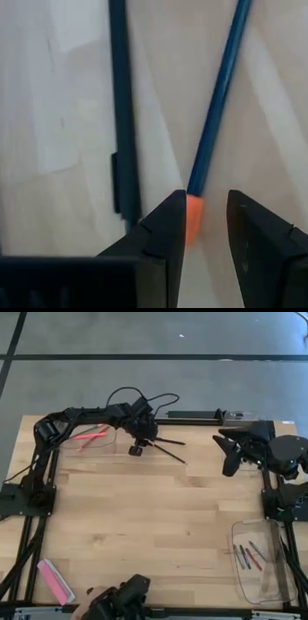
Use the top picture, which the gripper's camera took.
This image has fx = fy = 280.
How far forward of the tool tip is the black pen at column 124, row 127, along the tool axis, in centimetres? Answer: Approx. 4.0 centimetres.
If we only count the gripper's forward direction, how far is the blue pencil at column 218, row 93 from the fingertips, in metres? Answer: Approx. 0.044 metres.
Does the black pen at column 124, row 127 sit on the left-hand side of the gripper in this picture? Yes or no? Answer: Yes.
